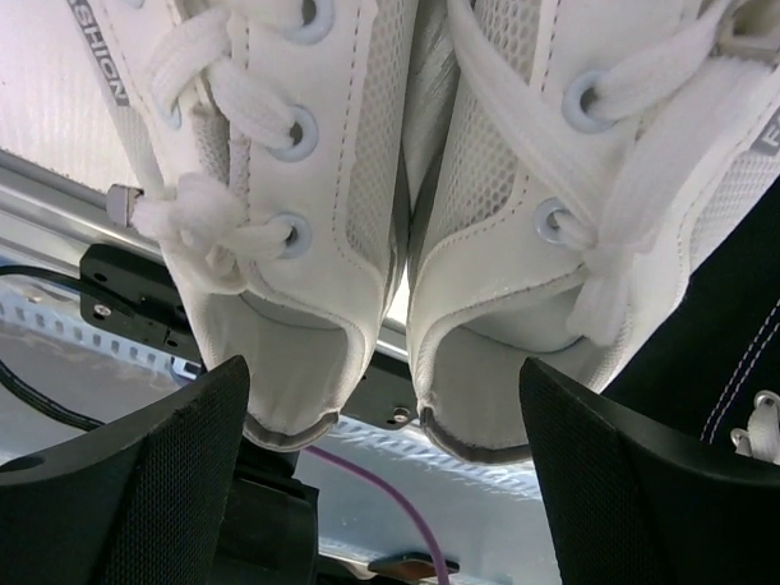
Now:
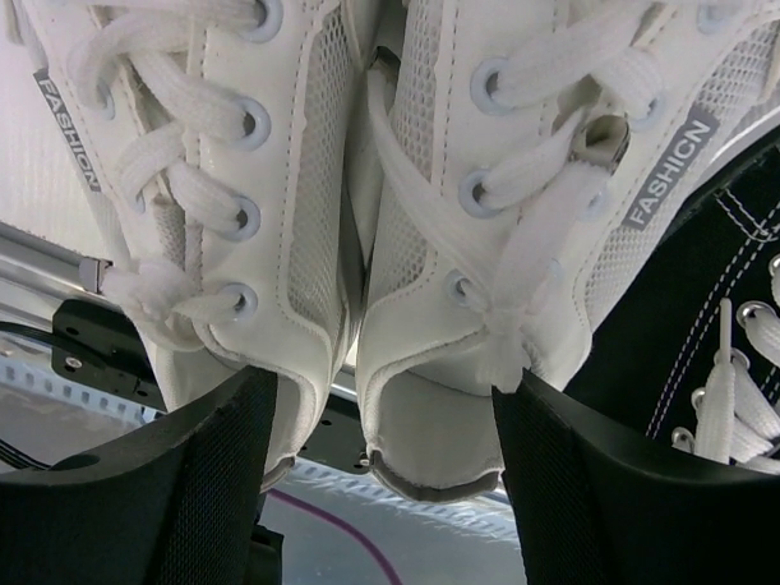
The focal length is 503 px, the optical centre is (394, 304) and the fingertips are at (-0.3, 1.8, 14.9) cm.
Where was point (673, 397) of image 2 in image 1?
[759, 358]
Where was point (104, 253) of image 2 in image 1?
[133, 182]
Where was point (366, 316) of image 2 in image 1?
[426, 258]
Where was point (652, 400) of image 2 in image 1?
[733, 360]
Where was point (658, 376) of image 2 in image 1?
[742, 334]
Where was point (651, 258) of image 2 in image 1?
[766, 195]
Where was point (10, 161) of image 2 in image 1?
[28, 89]
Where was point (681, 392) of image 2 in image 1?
[769, 352]
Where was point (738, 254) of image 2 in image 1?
out of view
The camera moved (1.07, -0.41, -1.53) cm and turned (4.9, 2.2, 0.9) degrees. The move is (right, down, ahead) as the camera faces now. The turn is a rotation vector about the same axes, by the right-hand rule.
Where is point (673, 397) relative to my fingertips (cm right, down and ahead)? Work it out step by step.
Same point in image 1: (759, 358)
Lens distortion: small
With the camera's turn undone = (759, 358) rotated by (-4.9, -2.2, -0.9) degrees = (736, 394)
Parallax in x = 736 − 673 = 63 px
Pixels from centre = 736 − 394 = 342 px
Depth = (focal length × move right − pixels from centre × move ahead) ÷ parallax = (503 × 1.07 − 342 × (-1.53)) ÷ 63 = (538.21 − (-523.26)) ÷ 63 = 1061.47 ÷ 63 = 16.8 cm
Right of the camera = (x − centre x) × depth ÷ focal length = (673 − 394) × 16.8 ÷ 503 = 9.3 cm
Down from the camera = (y − centre y) × depth ÷ focal length = (397 − 304) × 16.8 ÷ 503 = 3.1 cm
Offset = (right, down, depth) − fingertips = (9.3, 3.1, 16.8) − (-0.3, 1.8, 14.9) = (9.6, 1.3, 1.9) cm
Between the fingers? no
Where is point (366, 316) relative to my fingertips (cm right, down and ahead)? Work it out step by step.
Same point in image 1: (426, 258)
Lens distortion: small
With the camera's turn undone = (426, 258) rotated by (-4.9, -2.2, -0.9) degrees = (406, 301)
Parallax in x = 406 − 366 = 40 px
Pixels from centre = 406 − 394 = 12 px
Depth = (focal length × move right − pixels from centre × move ahead) ÷ parallax = (503 × 1.07 − 12 × (-1.53)) ÷ 40 = (538.21 − (-18.36)) ÷ 40 = 556.57 ÷ 40 = 13.9 cm
Right of the camera = (x − centre x) × depth ÷ focal length = (366 − 394) × 13.9 ÷ 503 = -0.8 cm
Down from the camera = (y − centre y) × depth ÷ focal length = (316 − 304) × 13.9 ÷ 503 = 0.3 cm
Offset = (right, down, depth) − fingertips = (-0.8, 0.3, 13.9) − (-0.3, 1.8, 14.9) = (-0.5, -1.5, -1.0) cm
Between the fingers? maybe
